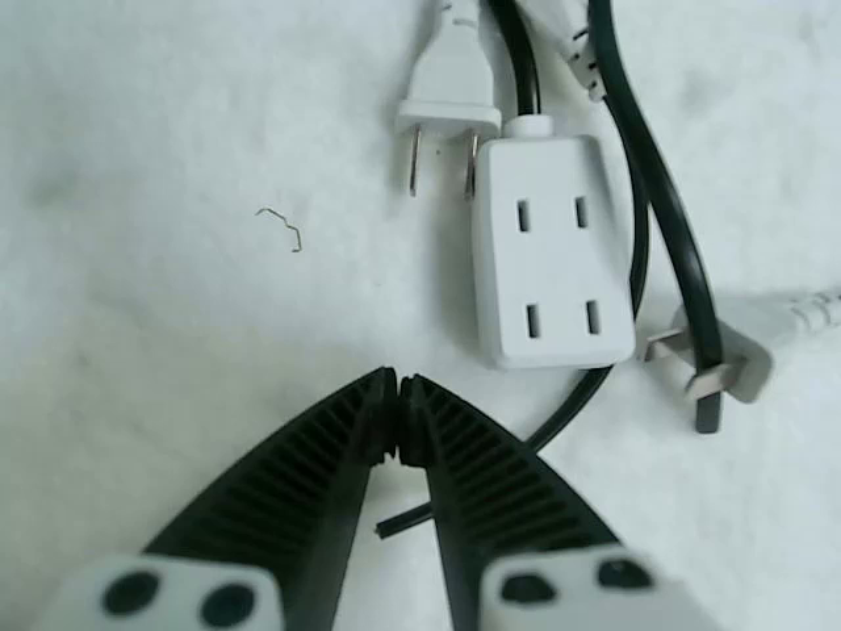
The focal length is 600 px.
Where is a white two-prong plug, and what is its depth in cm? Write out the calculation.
Pixel: (448, 104)
Edges: (405, 99), (493, 99)
Size in the image = 493 - 405 = 88 px
Physical size ≈ 2.1 cm
Distance = focal length * physical size / size in the image = 600 * 2.1 / 88 = 14.3 cm
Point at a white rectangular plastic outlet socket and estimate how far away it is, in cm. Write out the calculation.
Pixel: (549, 255)
Edges: (542, 138), (559, 365)
Size in the image = sqrt((559 - 542)^2 + (365 - 138)^2) = 228 px
Physical size ≈ 4.9 cm
Distance = focal length * physical size / size in the image = 600 * 4.9 / 228 = 12.9 cm
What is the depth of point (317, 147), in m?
0.15
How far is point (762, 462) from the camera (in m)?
0.14
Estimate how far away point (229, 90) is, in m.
0.15
